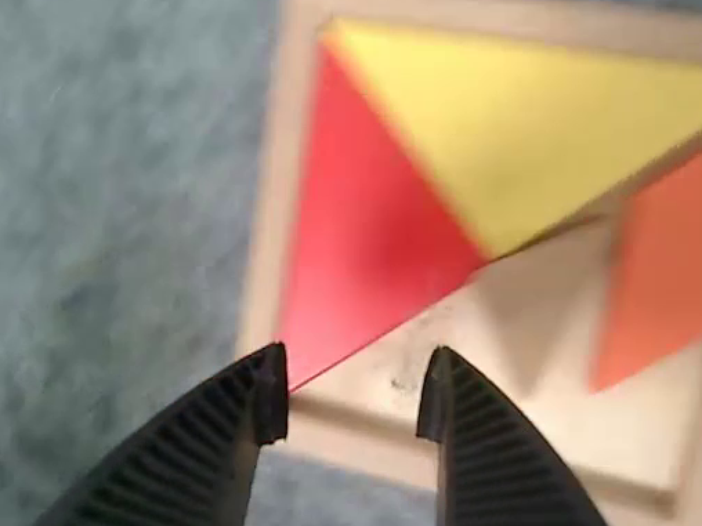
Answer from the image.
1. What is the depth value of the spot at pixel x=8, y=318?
19.7 cm
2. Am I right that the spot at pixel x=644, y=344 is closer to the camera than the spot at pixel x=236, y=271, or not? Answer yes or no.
Yes
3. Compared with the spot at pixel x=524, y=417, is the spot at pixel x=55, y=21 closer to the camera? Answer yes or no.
No
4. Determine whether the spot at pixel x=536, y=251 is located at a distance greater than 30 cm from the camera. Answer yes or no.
No
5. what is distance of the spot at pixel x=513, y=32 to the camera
14.5 cm
